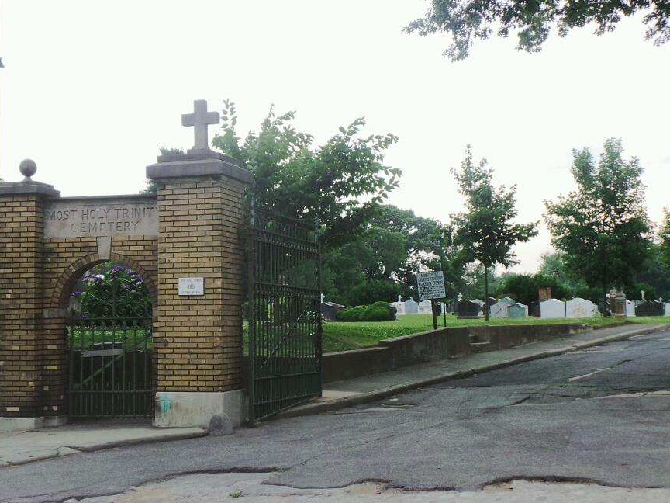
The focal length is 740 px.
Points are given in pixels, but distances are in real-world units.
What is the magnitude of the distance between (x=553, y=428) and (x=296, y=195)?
28.9 ft

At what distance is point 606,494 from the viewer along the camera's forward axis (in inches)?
222

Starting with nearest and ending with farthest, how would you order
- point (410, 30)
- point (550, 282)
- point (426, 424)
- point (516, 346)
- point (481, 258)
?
point (426, 424) < point (410, 30) < point (516, 346) < point (481, 258) < point (550, 282)

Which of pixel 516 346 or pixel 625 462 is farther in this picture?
pixel 516 346

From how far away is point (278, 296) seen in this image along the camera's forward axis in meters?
10.8

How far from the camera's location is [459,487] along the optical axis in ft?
19.8

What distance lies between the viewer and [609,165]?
123ft

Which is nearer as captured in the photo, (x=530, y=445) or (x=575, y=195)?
(x=530, y=445)

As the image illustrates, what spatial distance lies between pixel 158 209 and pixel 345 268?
52.6 m

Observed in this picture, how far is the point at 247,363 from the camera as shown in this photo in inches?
421

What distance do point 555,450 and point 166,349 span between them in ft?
17.5

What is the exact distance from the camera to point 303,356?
1175 cm

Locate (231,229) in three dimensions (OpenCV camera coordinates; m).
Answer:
(-1.45, -0.31, 10.34)

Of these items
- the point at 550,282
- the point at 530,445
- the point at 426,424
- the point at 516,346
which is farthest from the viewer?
the point at 550,282

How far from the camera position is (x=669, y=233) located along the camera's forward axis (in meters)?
47.4

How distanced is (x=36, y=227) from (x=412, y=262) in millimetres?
69637

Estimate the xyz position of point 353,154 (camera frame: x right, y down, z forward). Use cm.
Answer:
(39, -209, 1608)

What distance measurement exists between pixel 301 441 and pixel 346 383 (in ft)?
19.7

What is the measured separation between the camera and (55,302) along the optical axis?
10.6m

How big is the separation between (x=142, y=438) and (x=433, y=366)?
9.89 meters

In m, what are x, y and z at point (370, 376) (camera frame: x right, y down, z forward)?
(0.76, 2.68, 15.96)

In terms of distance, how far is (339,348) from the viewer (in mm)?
16345

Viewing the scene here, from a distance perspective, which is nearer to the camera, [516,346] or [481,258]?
[516,346]
